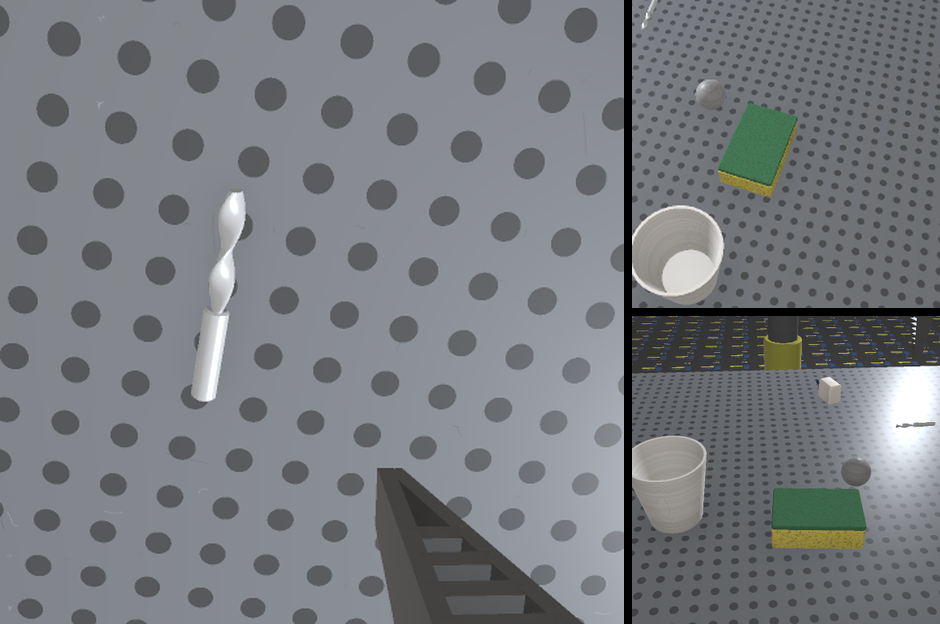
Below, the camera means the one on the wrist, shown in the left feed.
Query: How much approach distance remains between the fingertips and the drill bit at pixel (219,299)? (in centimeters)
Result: 9.8 cm in the pointing direction.
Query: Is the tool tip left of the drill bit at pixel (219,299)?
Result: Yes
